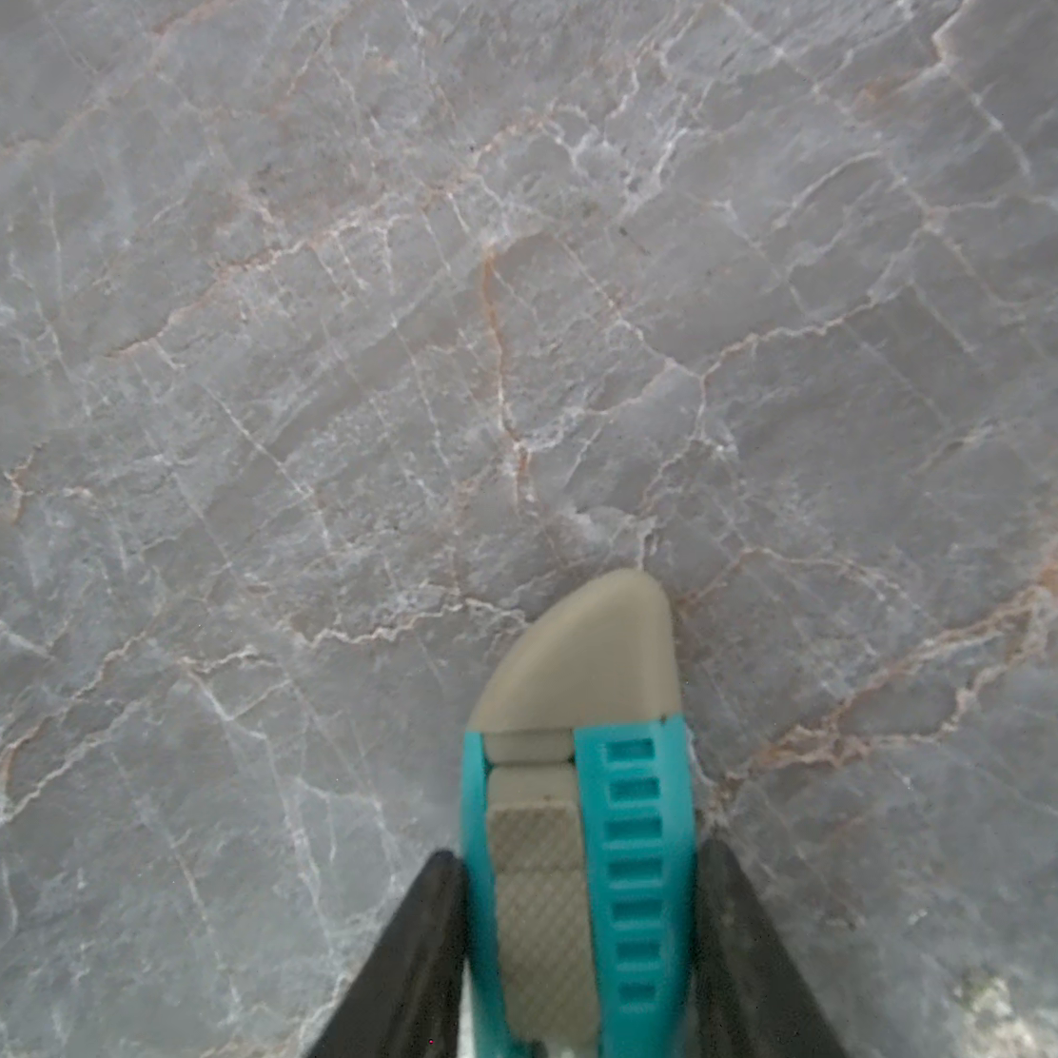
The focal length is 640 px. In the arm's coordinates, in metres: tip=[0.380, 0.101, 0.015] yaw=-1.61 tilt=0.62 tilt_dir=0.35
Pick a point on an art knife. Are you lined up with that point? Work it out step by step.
Art knife: at (583, 761)
Going straight down, the gripper lands at: (573, 892)
Error right in the picture ≈ 0.003 m
Error up in the picture ≈ 0.020 m
Picture right, in the arm's axes = (cos(yaw), sin(yaw)) = (cos(-1.61), sin(-1.61)) = (-0.039, -0.999)
Picture up, in the arm's axes = (-sin(yaw), cos(yaw)) = (0.999, -0.039)
Move = error right × picture right + error up × picture up = 0.003 × (-0.039, -0.999) + 0.020 × (0.999, -0.039) = (0.020, -0.004) m
New position = tip + move = (0.380, 0.101) + (0.020, -0.004) = (0.400, 0.097) m
Distance to move = √(0.020² + (-0.004)²) = 0.02040 m
Lined up (within 0.02 m)? 0.02040 ≥ 0.02, so no
